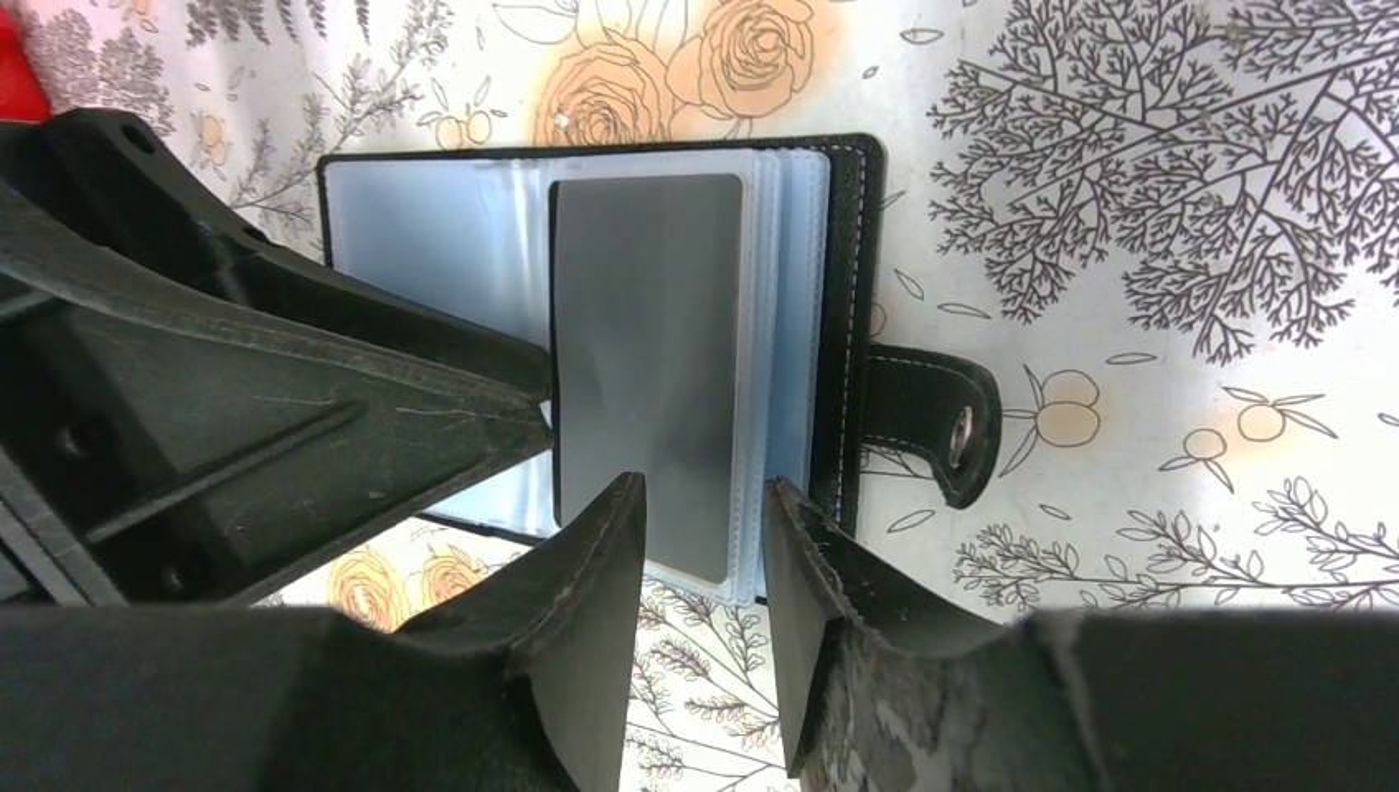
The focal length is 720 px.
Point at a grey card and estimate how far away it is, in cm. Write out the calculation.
Pixel: (649, 231)
Edge pixels: (648, 177), (648, 553)
Size in the image = 553 - 177 = 376 px
Real size: about 8.5 cm
Depth = focal length * real size / size in the image = 720 * 8.5 / 376 = 16.3 cm
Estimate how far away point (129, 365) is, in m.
0.125
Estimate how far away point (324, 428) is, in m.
0.134
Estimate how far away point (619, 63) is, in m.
0.165
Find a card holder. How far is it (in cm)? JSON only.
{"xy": [439, 221], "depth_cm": 19.2}
